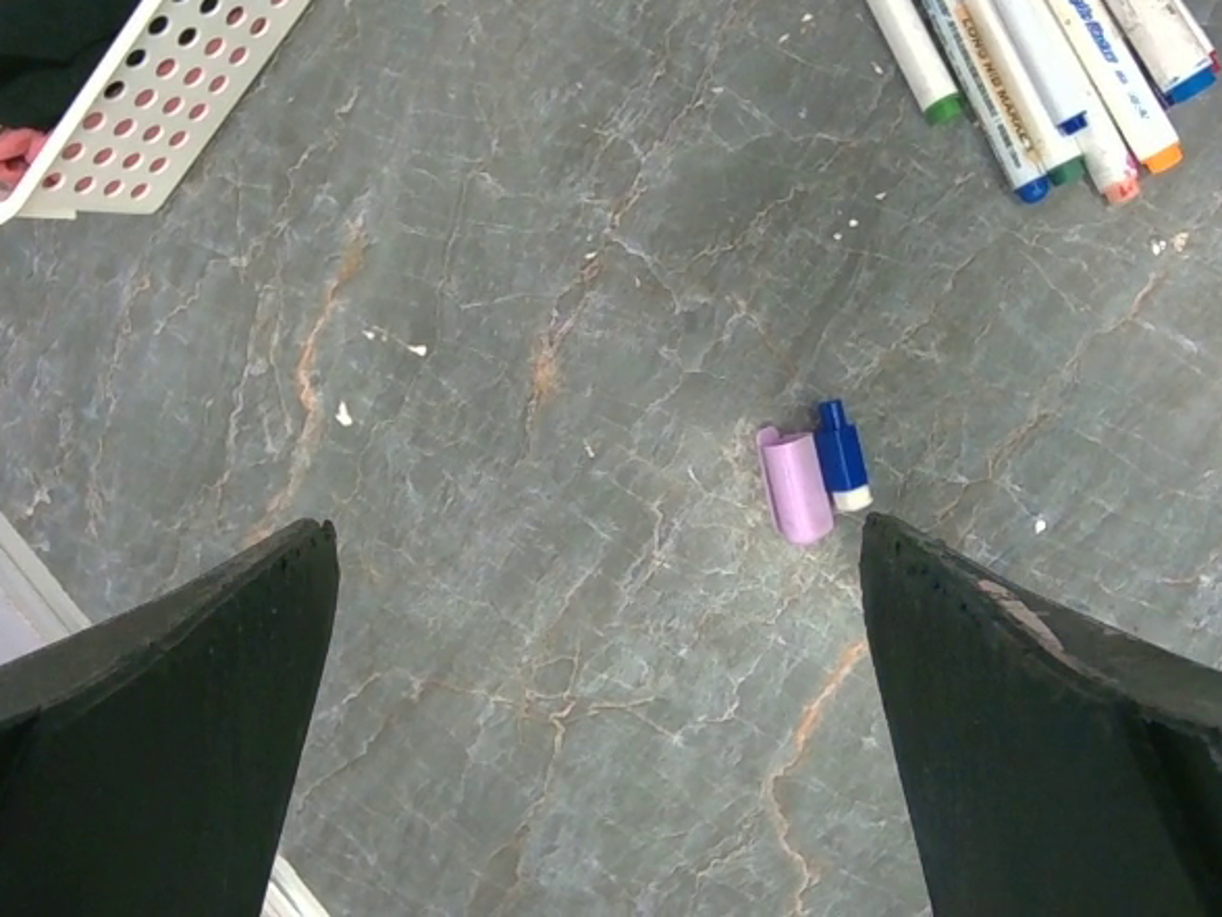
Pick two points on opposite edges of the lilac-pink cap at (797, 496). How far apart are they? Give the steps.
True size ≈ 4.2 cm
Edges: (782, 435), (810, 544)
Apparent size = √((810 - 782)² + (544 - 435)²) = 113 px
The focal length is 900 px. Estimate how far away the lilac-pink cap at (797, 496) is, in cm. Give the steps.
Distance = focal length · true size / apparent size = 900 · 4.2 / 113 = 33.5 cm
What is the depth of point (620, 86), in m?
0.351
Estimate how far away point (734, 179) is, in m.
0.345
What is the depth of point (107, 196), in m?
0.369
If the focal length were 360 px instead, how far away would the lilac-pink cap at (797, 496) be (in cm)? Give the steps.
Distance = focal length · true size / apparent size = 360 · 4.2 / 113 = 13.4 cm
